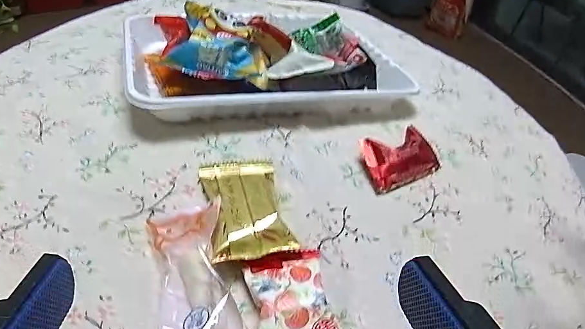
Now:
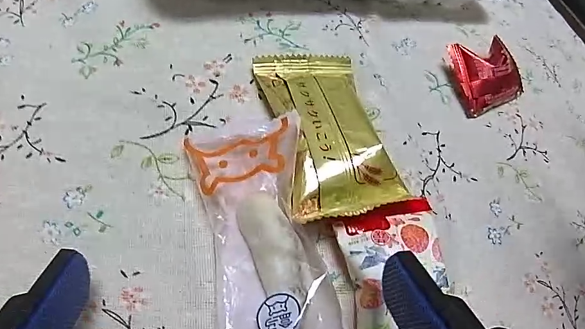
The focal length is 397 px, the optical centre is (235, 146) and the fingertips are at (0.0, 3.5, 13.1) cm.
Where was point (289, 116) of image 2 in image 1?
[215, 200]
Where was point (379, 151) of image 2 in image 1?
[275, 220]
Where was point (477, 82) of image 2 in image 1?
[384, 166]
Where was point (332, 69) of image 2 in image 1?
[256, 169]
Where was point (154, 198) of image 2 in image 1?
[125, 254]
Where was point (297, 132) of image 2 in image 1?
[218, 209]
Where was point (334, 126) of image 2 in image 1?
[244, 206]
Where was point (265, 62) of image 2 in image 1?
[207, 167]
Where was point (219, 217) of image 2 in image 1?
[165, 264]
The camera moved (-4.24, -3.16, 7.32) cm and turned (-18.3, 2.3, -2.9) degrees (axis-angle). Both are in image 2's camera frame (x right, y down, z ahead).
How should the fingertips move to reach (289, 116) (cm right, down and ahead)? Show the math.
Same point in image 1: (215, 200)
Lens distortion: small
Corrected for the turn = (215, 200) rotated by (18.3, -2.3, 2.9) degrees = (199, 71)
Parallax in x = 199 − 289 = -90 px
Pixels from centre = 199 − 235 = -36 px
Depth = (focal length × move right − pixels from centre × move ahead) / parallax = (397 × (-4.24) − (-36) × 7.32) / (-90) = (-1683.28 − (-263.52)) / (-90) = -1419.76 / (-90) = 15.8 cm
Right of the camera = (x − centre x) × depth / focal length = (289 − 235) × 15.8 / 397 = 2.1 cm
Down from the camera = (y − centre y) × depth / focal length = (116 − 146) × 15.8 / 397 = -1.2 cm
From the fingertips = (right, down, depth) − fingertips = (2.1, -1.2, 15.8) − (0.0, 3.5, 13.1) = (2.1, -4.7, 2.7) cm
Between the fingers? no
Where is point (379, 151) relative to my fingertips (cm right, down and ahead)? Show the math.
Same point in image 1: (275, 220)
Lens distortion: small
Corrected for the turn = (275, 220) rotated by (18.3, -2.3, 2.9) degrees = (258, 94)
Parallax in x = 258 − 379 = -121 px
Pixels from centre = 258 − 235 = 23 px
Depth = (focal length × move right − pixels from centre × move ahead) / parallax = (397 × (-4.24) − 23 × 7.32) / (-121) = (-1683.28 − 168.36) / (-121) = -1851.64 / (-121) = 15.3 cm
Right of the camera ≈ 5.8 cm
Down from the camera ≈ 0.2 cm
From the fingertips = (right, down, depth) − fingertips = (5.8, 0.2, 15.3) − (0.0, 3.5, 13.1) = (5.8, -3.3, 2.2) cm
Between the fingers? no
